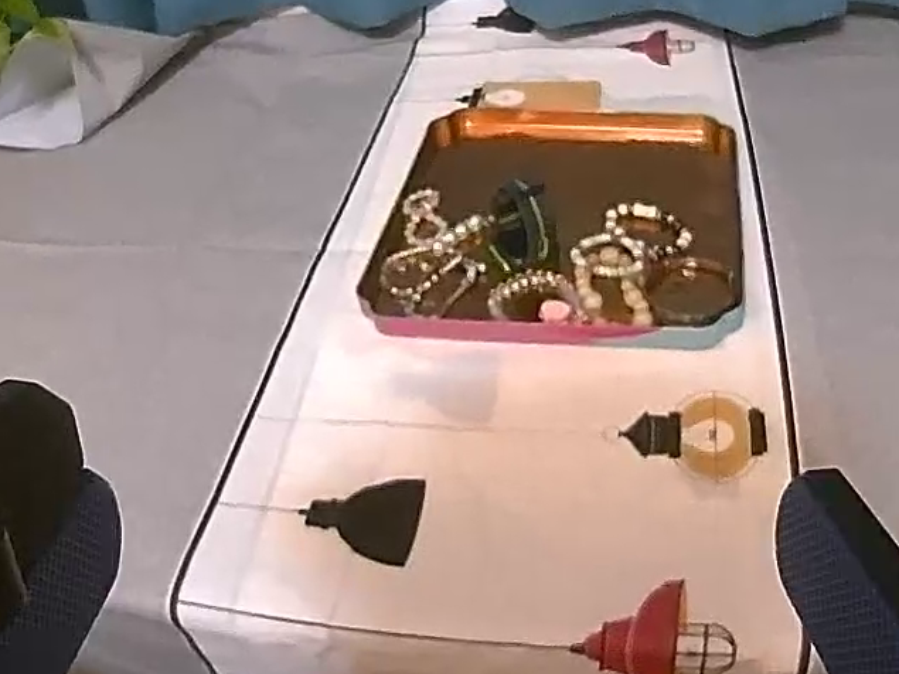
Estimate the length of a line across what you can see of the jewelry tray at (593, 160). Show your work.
Actual size ≈ 25.8 cm
Edge pixels: (388, 222), (741, 232)
Size in the image = √((741 - 388)² + (232 - 222)²) = 353 px
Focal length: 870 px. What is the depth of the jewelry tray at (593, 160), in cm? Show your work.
Distance = focal length · actual size / size in the image = 870 · 25.8 / 353 = 63.6 cm
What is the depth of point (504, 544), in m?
0.43
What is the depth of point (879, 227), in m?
0.57
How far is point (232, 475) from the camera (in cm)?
48.7
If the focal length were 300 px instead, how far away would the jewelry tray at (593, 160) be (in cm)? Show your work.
Distance = focal length · actual size / size in the image = 300 · 25.8 / 353 = 21.9 cm
